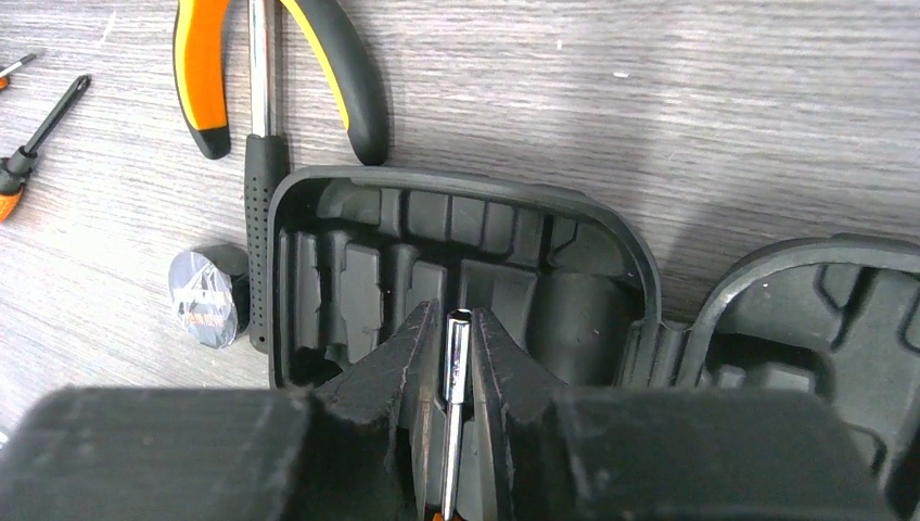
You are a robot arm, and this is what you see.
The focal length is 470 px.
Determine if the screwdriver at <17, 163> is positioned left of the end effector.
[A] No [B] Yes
B
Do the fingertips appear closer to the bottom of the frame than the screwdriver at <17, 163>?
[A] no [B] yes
B
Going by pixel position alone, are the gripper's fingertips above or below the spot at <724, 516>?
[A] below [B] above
B
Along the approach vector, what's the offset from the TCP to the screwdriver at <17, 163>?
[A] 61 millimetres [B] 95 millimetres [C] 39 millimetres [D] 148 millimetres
D
